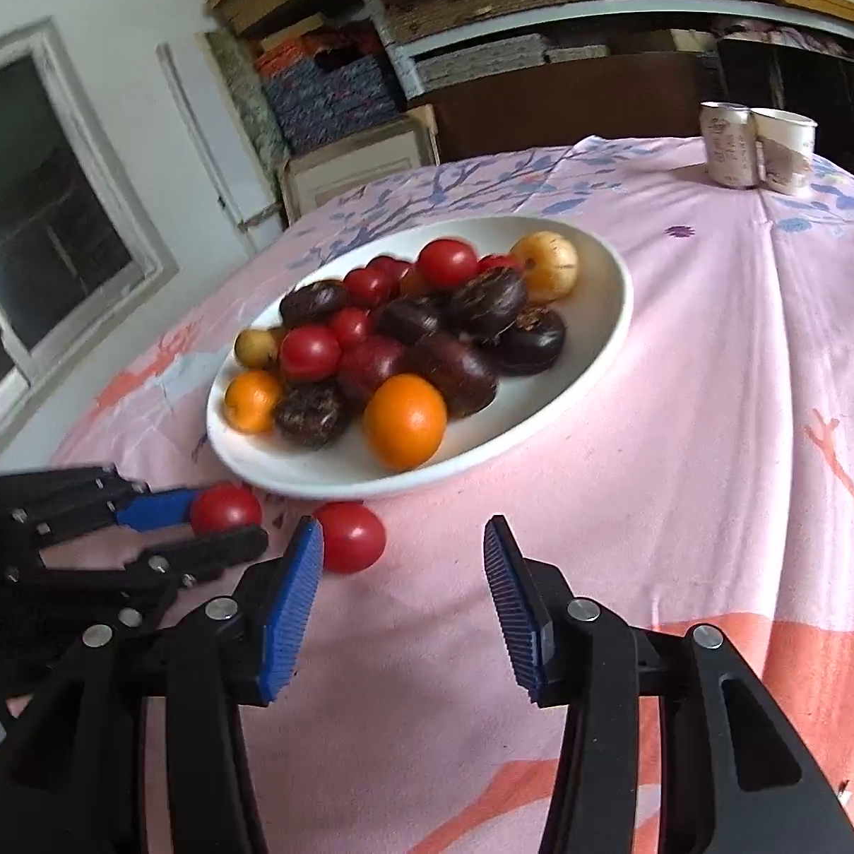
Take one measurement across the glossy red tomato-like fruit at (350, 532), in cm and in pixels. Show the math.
True size ~ 2.7 cm
Opposite edges: (344, 501), (359, 571)
Apparent size = sqrt((359 - 344)**2 + (571 - 501)**2) = 72 px
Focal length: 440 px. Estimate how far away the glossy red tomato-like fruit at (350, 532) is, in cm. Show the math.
Depth = focal length * true size / apparent size = 440 * 2.7 / 72 = 16.5 cm
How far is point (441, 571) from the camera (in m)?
0.156
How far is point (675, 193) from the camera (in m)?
0.330
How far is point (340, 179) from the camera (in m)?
1.333
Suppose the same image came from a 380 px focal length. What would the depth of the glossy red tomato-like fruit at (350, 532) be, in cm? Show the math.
Depth = focal length * true size / apparent size = 380 * 2.7 / 72 = 14.2 cm
